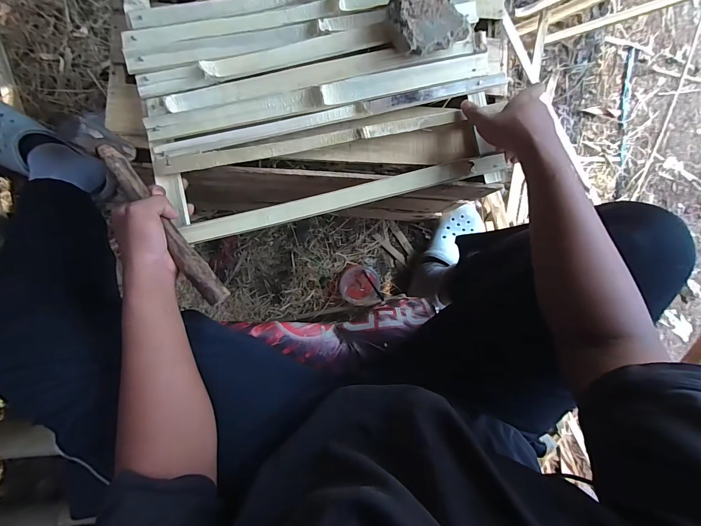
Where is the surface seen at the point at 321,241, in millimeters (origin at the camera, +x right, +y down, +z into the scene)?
(-71, -53, 837)

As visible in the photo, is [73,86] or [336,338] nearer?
[336,338]

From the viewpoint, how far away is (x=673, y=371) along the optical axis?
0.239m

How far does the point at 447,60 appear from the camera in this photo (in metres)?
0.500

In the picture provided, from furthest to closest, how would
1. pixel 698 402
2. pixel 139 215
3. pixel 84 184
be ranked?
1. pixel 84 184
2. pixel 139 215
3. pixel 698 402

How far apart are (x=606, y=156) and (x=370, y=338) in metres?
0.870

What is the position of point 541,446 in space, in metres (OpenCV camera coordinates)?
(0.255, 0.245, 0.454)

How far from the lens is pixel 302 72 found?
1.556 ft

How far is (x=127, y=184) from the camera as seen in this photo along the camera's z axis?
40.9 cm

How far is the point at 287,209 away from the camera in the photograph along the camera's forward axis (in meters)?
0.476

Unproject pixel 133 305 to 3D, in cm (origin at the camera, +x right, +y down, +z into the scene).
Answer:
(-24.0, 4.7, 37.4)

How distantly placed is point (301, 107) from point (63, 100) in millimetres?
623

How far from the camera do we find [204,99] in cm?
46.1

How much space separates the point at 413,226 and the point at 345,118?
450 mm

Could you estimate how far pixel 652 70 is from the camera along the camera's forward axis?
96.4 centimetres

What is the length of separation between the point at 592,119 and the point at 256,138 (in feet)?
3.135

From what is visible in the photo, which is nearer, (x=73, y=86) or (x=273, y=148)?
(x=273, y=148)

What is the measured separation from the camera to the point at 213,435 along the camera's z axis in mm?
405

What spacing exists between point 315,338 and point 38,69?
817 millimetres

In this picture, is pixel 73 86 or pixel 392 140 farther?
pixel 73 86

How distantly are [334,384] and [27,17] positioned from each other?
972 millimetres

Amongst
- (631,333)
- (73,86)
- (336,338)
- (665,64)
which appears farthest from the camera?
(665,64)

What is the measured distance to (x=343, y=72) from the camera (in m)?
0.476
